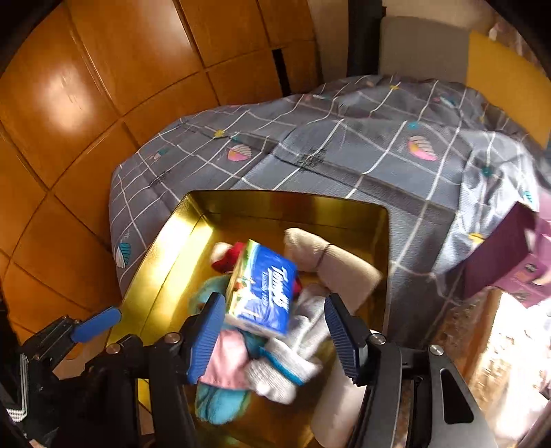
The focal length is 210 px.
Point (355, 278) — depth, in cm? about 17.6 centimetres
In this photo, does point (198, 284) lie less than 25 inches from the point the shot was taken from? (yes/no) yes
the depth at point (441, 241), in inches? about 7.4 inches
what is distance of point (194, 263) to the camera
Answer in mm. about 288 millimetres
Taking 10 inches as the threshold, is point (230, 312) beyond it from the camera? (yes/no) no
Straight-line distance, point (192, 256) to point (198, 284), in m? about 0.049 metres
